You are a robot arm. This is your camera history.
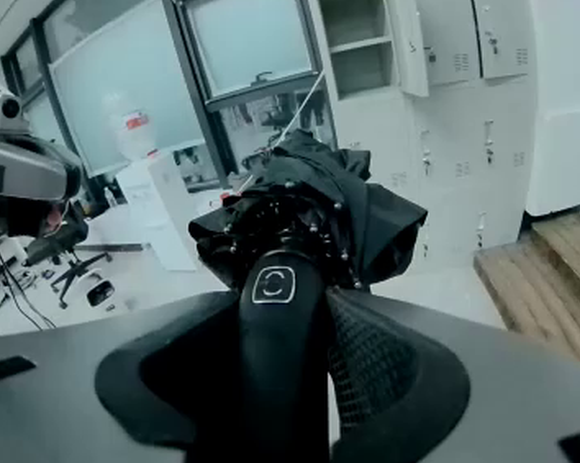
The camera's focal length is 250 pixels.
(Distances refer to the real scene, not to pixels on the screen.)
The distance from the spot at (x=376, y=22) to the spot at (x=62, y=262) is 312 cm.
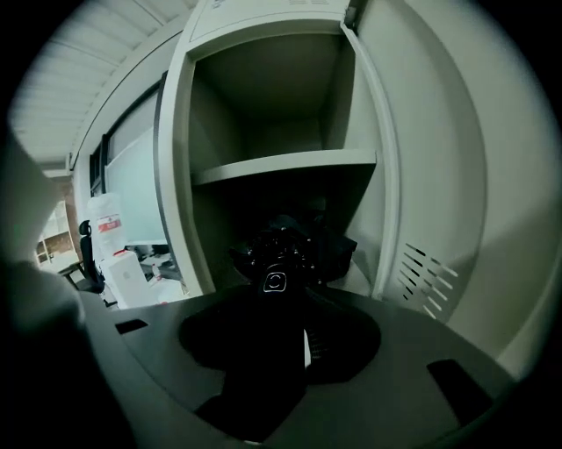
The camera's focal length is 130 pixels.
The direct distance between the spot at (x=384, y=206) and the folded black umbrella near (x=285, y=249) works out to 15 cm.
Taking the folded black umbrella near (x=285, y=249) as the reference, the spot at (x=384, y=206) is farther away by 4 cm.
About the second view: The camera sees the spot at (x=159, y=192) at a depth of 15 cm.
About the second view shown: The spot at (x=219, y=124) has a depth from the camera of 26 cm.
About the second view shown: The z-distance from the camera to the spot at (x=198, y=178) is 18 cm.
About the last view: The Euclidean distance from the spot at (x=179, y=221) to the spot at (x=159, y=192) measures 6 cm.
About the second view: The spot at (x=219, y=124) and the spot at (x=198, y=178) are 19 cm apart.
